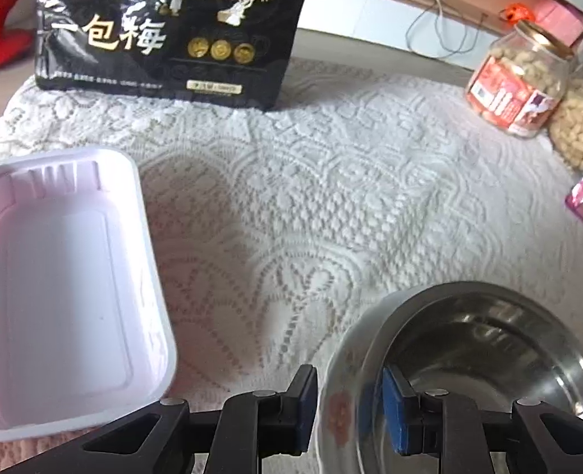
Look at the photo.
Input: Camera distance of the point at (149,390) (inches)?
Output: 8.0 in
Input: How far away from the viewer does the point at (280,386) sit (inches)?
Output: 8.7 in
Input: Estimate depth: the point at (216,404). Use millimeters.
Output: 207 mm
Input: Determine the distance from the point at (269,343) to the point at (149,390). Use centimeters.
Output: 7.5 cm
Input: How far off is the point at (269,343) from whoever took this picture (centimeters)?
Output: 23.8 cm
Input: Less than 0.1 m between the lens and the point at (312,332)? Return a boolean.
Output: false
